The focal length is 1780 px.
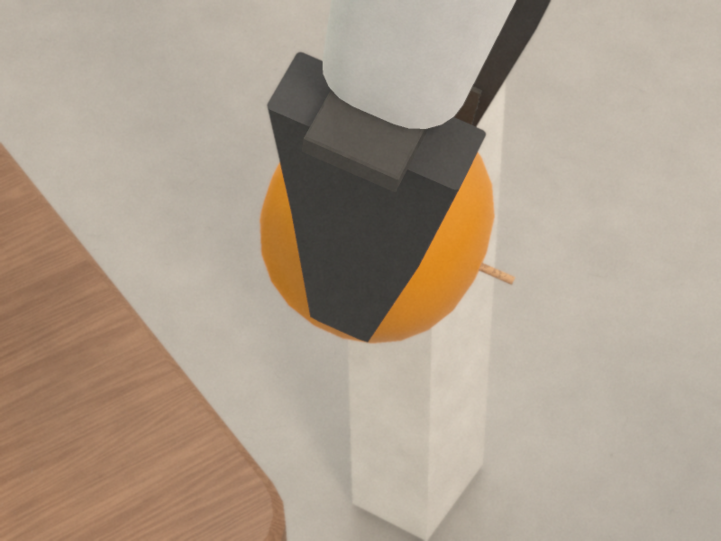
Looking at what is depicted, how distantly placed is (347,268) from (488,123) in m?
0.748

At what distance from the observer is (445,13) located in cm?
33.5

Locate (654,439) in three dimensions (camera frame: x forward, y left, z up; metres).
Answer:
(1.498, -0.247, -0.142)

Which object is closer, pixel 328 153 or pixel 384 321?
pixel 328 153

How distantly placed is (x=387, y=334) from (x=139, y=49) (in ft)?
4.638

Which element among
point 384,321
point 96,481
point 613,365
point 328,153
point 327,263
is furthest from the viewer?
point 613,365

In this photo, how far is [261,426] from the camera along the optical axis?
1.513 metres

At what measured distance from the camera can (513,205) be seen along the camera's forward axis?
5.556ft

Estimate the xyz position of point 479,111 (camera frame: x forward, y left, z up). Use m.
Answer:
(0.502, -0.034, 0.045)

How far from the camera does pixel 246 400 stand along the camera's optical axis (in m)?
1.533

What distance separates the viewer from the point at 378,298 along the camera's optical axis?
449mm

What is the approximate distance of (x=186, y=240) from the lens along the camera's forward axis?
5.469 ft

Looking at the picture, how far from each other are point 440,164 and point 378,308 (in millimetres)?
87

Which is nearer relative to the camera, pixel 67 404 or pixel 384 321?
pixel 384 321

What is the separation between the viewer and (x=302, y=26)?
6.177 feet

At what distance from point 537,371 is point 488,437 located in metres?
0.086

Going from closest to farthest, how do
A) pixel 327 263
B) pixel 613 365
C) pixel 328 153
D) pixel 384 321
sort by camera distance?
pixel 328 153, pixel 327 263, pixel 384 321, pixel 613 365

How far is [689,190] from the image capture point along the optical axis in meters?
1.704

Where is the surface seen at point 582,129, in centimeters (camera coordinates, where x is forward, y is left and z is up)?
(176.6, -22.0, 14.0)

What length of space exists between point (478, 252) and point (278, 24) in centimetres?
142.7

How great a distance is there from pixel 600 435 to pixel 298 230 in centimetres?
109.8

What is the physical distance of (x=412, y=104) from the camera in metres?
0.362
